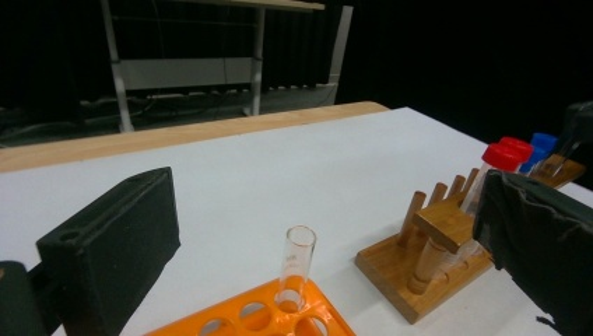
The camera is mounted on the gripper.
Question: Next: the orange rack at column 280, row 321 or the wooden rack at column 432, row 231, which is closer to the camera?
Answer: orange rack

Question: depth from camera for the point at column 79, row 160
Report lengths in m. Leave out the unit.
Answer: 0.380

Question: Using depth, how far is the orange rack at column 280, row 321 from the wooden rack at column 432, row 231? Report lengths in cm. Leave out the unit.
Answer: 11.1

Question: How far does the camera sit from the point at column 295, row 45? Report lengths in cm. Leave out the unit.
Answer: 242.3

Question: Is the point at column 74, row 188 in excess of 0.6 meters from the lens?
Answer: No

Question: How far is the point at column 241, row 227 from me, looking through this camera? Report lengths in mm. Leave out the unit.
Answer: 293

